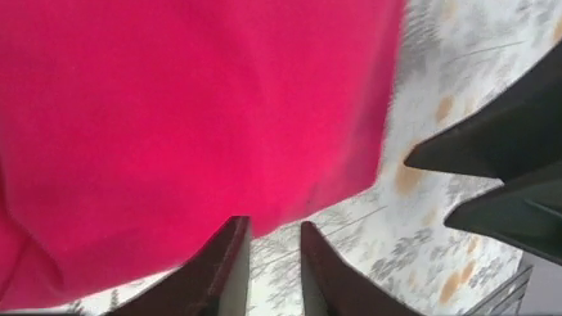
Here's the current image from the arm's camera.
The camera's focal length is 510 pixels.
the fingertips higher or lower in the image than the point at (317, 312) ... Higher
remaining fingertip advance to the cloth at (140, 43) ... 8 centimeters
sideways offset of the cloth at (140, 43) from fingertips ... Left: 5 centimeters
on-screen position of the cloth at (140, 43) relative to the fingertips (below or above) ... Above
